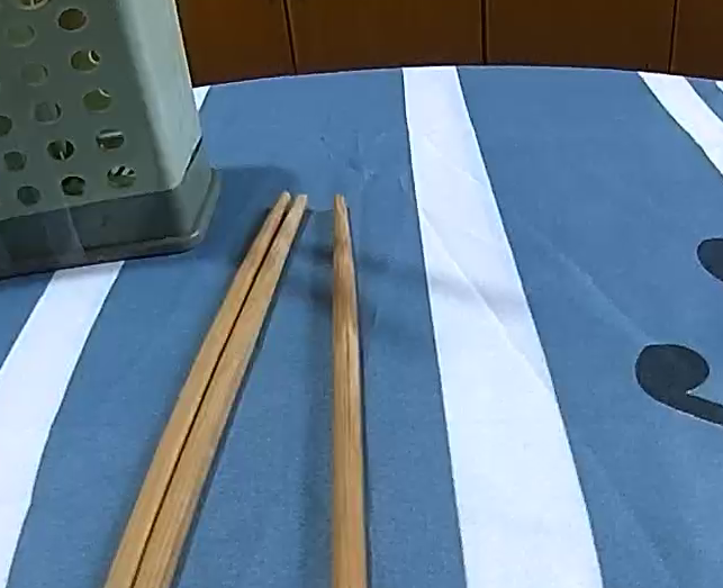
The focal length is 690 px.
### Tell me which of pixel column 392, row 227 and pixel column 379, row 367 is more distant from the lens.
Pixel column 392, row 227.

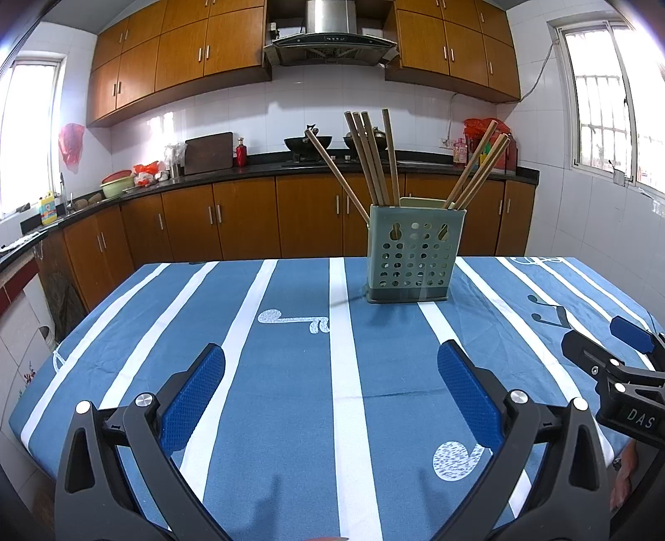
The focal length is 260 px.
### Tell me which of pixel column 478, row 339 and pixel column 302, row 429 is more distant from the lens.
Pixel column 478, row 339.

